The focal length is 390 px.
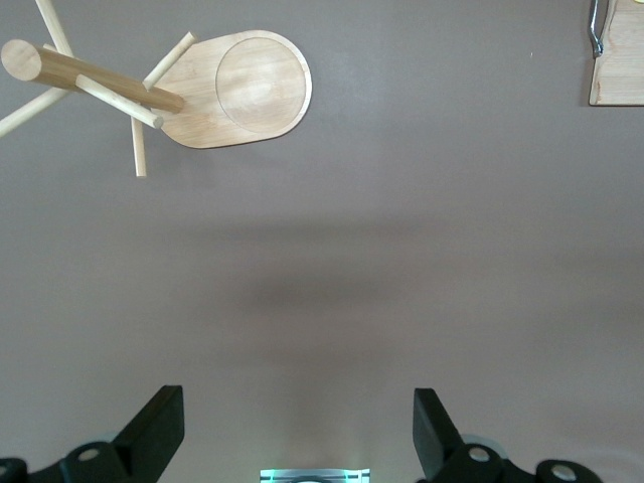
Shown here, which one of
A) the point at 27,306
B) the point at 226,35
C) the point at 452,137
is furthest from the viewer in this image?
the point at 27,306

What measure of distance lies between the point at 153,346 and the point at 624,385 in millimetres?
785

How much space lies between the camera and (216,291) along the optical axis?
1.938ft

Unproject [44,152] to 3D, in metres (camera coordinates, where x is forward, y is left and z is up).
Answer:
(0.530, 0.385, 0.128)

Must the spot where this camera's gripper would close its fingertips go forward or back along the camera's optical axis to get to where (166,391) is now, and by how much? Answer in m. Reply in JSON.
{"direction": "back", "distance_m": 0.024}

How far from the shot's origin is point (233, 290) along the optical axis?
23.28 inches

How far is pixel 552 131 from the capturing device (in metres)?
0.544

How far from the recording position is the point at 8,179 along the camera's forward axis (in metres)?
0.538

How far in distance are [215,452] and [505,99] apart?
0.721m

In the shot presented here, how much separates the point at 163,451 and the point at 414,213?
0.488m

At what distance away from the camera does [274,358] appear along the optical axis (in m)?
0.624

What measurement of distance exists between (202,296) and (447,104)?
0.449 meters

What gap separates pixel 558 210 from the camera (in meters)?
0.574

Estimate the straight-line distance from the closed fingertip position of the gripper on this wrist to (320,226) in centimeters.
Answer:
41.5

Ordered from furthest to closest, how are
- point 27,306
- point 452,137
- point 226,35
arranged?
1. point 27,306
2. point 452,137
3. point 226,35

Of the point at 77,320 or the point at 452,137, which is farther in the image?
the point at 77,320

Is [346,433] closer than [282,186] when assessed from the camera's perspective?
No

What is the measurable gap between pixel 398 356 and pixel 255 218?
12.48 inches

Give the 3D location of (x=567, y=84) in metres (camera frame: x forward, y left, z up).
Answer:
(0.528, -0.330, 0.221)

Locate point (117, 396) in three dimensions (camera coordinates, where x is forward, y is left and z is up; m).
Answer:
(0.634, 0.341, -0.248)

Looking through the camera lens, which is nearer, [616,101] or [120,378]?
[616,101]

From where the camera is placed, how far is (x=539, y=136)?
545 mm

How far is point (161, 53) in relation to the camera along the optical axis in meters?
0.502

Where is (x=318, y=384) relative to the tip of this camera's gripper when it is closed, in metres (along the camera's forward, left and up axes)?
(0.475, 0.001, -0.166)

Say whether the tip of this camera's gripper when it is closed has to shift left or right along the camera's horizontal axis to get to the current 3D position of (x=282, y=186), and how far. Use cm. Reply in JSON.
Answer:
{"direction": "left", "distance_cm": 5.0}

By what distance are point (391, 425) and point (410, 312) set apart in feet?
0.693

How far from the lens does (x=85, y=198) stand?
549 millimetres
